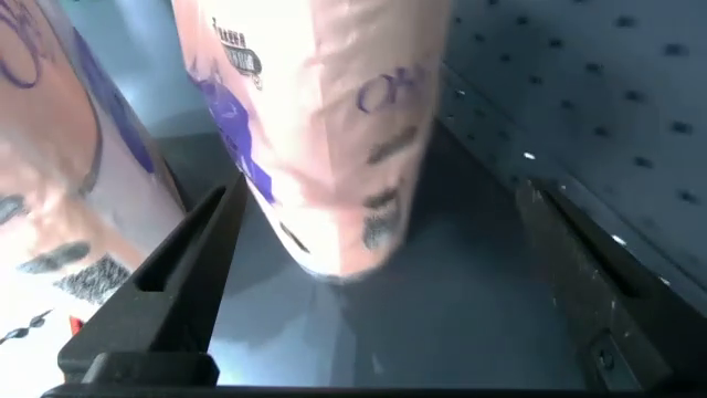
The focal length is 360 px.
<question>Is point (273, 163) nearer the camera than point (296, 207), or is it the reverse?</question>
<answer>Point (273, 163).</answer>
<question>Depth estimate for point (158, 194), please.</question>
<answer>Roughly 20.3 cm.</answer>
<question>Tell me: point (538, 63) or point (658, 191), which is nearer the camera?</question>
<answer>Point (658, 191).</answer>
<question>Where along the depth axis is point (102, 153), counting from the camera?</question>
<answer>Roughly 15.9 cm.</answer>
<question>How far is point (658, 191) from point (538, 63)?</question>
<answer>Roughly 9.7 cm.</answer>
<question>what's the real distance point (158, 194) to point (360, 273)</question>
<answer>Roughly 12.8 cm.</answer>
